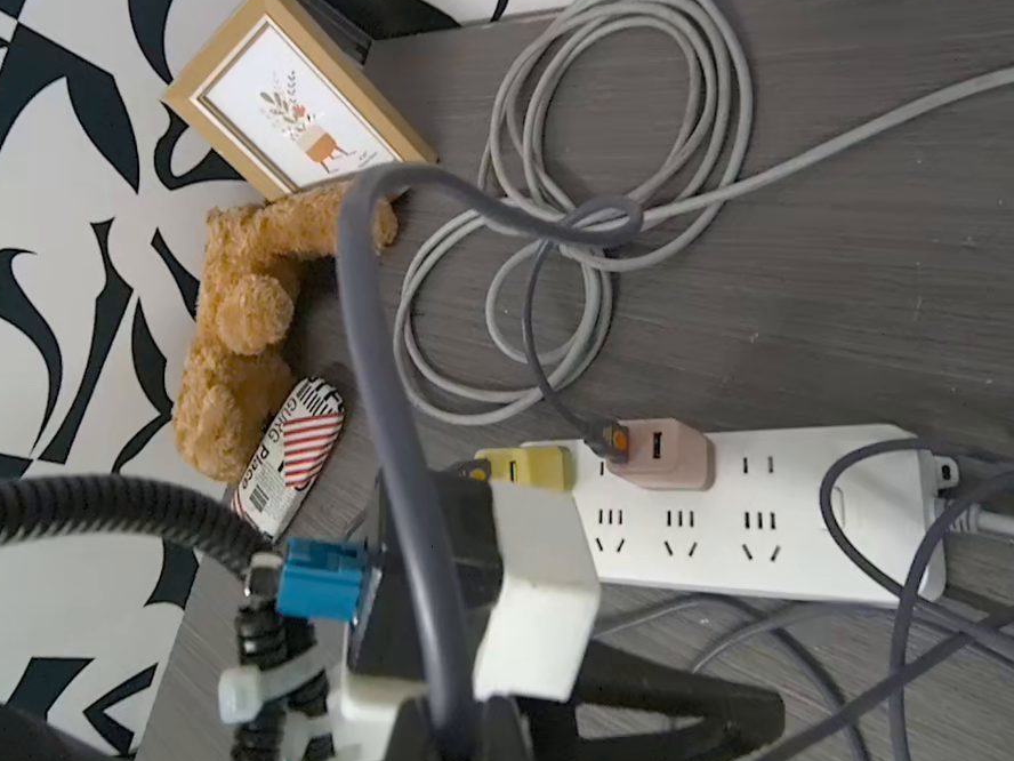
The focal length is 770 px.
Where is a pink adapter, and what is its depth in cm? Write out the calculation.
Pixel: (659, 457)
Opposite edges: (612, 454), (714, 454)
Size in pixels = 714 - 612 = 102 px
Real size ≈ 5.2 cm
Distance from the camera = focal length · real size / size in pixels = 770 · 5.2 / 102 = 39.3 cm
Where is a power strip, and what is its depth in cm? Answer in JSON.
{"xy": [745, 543], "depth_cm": 37.9}
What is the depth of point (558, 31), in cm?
58.4
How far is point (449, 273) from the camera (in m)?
0.61
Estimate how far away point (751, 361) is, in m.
0.43
